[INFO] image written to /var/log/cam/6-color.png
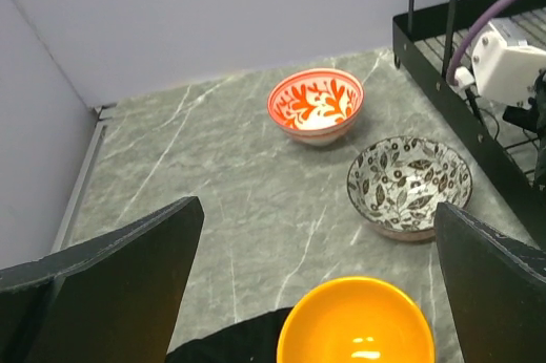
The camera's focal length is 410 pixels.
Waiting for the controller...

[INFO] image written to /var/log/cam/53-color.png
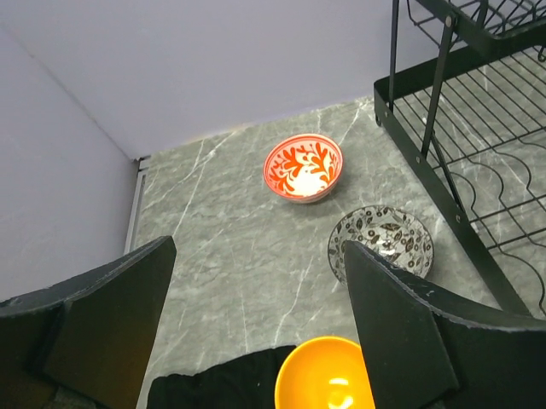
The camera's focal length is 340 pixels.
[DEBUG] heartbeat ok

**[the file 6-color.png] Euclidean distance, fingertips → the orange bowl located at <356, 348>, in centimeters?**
22.0 cm

